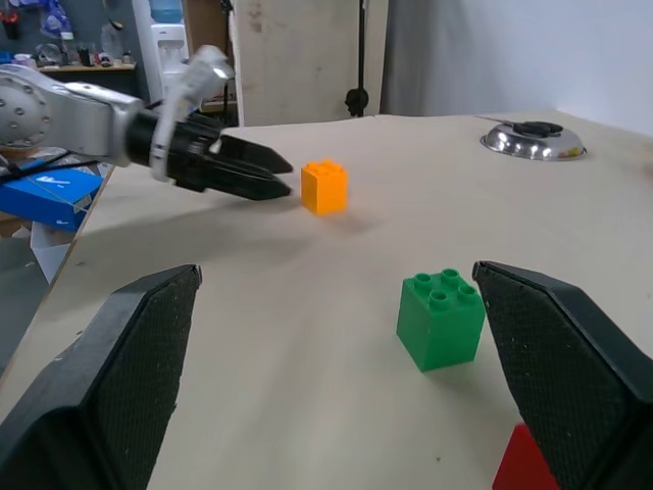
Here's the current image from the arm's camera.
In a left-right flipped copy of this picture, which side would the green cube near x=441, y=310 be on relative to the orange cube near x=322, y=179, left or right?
Left
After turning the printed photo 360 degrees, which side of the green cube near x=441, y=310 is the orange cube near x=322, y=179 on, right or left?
Left
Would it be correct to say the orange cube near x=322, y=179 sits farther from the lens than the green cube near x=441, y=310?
Yes
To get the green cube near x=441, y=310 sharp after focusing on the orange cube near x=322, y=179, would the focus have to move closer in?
Yes
